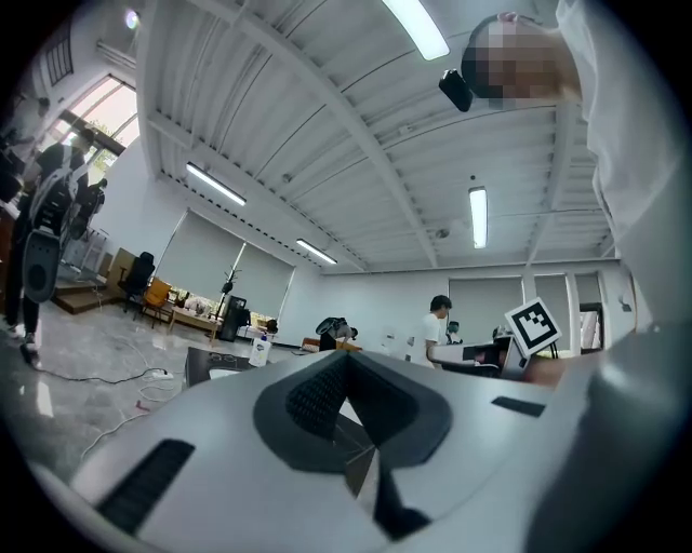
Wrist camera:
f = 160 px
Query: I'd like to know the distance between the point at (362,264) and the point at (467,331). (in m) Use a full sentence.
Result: The real-world distance between the point at (362,264) and the point at (467,331) is approximately 2.9 metres.
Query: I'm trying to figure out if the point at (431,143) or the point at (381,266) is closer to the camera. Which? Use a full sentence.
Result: Of the point at (431,143) and the point at (381,266), the one in front from the camera's view is the point at (431,143).
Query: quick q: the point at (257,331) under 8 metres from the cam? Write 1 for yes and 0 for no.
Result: 1
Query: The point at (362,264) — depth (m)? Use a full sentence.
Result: The camera's distance to the point at (362,264) comes out to 4.3 metres.
